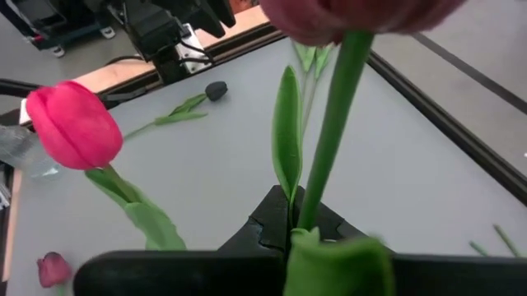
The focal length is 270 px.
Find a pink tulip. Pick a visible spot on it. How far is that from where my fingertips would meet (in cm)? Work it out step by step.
Where the fingertips would meet: pixel (290, 194), depth ≈ 10.9 cm
Pink tulip: pixel (74, 122), depth ≈ 12.7 cm
Ahead = object depth - fingertip depth = 12.7 - 10.9 = 1.8 cm
Right of the fingertips ≈ -10.2 cm
Down from the fingertips ≈ -3.1 cm
Straight-line distance = √(ahead² + right² + down²) = √(1.8² + (-10.2)² + (-3.1)²) = 10.8 cm
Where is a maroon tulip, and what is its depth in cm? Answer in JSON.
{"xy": [53, 266], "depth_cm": 36.8}
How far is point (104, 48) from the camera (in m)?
2.191
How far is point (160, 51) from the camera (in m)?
0.510
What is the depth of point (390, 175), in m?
0.407
